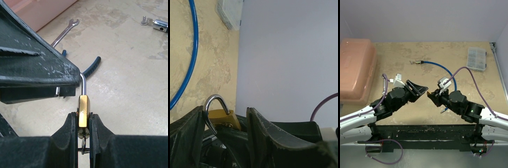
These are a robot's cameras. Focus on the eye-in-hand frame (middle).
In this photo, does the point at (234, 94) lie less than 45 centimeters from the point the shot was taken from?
nope

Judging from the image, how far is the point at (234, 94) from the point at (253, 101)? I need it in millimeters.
97 millimeters

